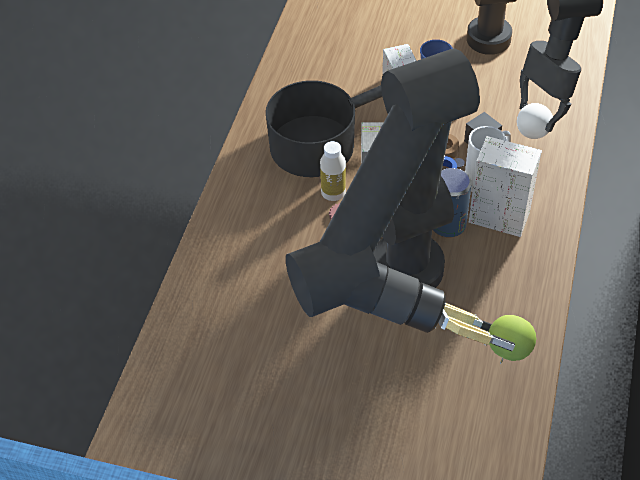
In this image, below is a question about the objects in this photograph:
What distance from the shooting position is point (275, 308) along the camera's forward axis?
6.206 ft

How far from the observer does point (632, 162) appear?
9.792 ft

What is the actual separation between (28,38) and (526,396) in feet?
7.242

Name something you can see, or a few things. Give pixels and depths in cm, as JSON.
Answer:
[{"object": "box", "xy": [504, 185], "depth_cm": 189.2}, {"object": "bottle", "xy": [333, 172], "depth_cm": 198.2}]

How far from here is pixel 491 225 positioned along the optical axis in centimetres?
198.3

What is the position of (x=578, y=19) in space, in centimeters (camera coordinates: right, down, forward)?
(44.7, -38.1, 188.4)

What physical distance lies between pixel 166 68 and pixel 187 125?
256mm

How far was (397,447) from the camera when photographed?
1717 millimetres

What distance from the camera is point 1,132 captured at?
10.230 feet

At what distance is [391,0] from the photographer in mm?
2408

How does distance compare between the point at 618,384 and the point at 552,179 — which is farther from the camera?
the point at 618,384

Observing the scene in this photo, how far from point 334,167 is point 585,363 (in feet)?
3.135

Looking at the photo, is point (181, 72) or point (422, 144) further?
point (181, 72)

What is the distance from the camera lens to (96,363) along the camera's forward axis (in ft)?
8.589

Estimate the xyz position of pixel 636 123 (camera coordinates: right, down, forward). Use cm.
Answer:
(89.4, -32.9, 307.8)

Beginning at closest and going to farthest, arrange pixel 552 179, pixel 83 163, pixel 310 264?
1. pixel 310 264
2. pixel 552 179
3. pixel 83 163

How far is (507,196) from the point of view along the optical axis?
1.910 m

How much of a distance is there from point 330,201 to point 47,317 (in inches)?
39.28
